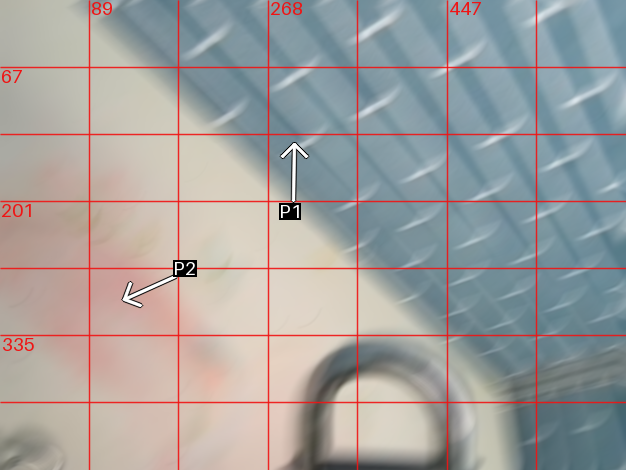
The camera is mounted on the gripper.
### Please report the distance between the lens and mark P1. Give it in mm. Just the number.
538

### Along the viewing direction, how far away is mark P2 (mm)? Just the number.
353

